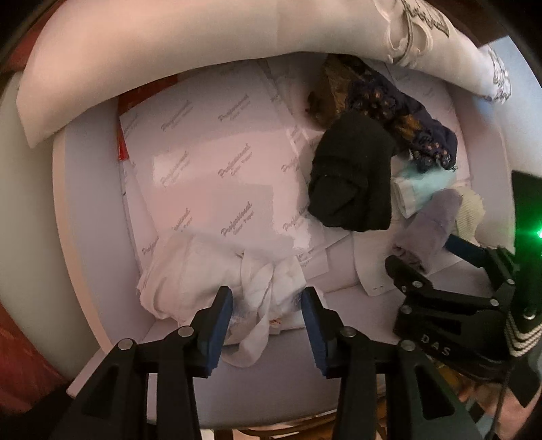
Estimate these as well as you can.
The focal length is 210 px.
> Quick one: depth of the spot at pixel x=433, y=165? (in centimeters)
About 13.1 cm from the camera.
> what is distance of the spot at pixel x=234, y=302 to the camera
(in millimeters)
124 mm from the camera.
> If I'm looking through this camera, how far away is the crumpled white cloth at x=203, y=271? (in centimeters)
The depth is 12.9 cm.
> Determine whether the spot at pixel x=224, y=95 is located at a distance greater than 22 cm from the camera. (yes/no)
No.
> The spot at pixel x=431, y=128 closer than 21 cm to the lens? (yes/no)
Yes.
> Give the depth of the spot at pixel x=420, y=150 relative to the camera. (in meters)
0.127 m.
